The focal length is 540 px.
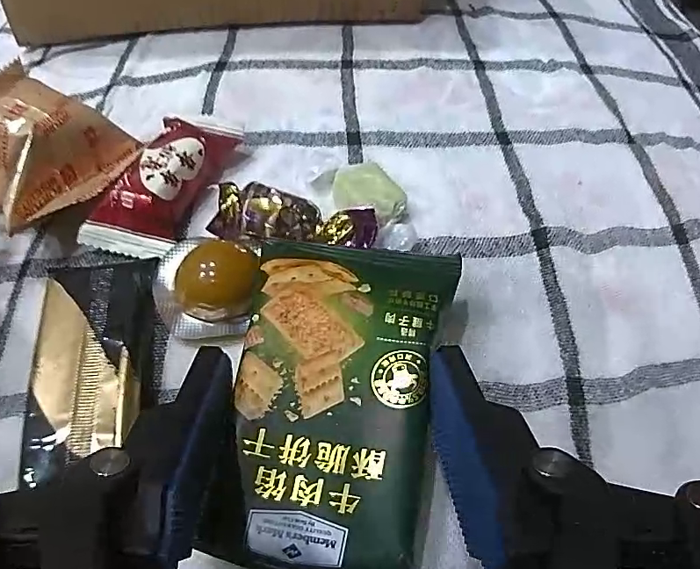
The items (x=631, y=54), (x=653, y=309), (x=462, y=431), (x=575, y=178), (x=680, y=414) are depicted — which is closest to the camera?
(x=462, y=431)

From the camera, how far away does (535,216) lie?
0.595ft

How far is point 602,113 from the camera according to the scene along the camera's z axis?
8.40 inches

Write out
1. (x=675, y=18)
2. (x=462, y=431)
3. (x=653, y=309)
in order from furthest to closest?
(x=675, y=18) > (x=653, y=309) > (x=462, y=431)

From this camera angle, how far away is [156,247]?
168mm

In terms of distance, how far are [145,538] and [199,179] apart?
0.453ft

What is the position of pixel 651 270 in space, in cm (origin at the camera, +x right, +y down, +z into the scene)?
(10.3, -0.2, 16.6)

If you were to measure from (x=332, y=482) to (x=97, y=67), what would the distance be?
0.786ft

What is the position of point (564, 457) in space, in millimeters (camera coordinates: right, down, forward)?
(36, 30, 83)

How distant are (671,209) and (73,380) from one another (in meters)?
0.213

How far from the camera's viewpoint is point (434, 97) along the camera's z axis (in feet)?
0.721

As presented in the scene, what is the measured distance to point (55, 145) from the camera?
16.4 centimetres

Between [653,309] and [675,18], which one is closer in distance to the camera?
[653,309]

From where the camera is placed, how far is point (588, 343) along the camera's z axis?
0.152 metres

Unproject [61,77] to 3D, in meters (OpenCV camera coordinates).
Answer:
(-0.150, -0.104, 0.238)

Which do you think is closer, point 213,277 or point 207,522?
point 207,522

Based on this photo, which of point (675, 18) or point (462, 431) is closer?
point (462, 431)

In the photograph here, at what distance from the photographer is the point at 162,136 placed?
183 mm

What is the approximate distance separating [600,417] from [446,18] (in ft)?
0.708

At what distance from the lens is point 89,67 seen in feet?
0.795

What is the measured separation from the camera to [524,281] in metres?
0.166

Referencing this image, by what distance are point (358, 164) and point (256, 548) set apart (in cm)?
13.0

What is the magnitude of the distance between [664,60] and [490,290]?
0.192 metres
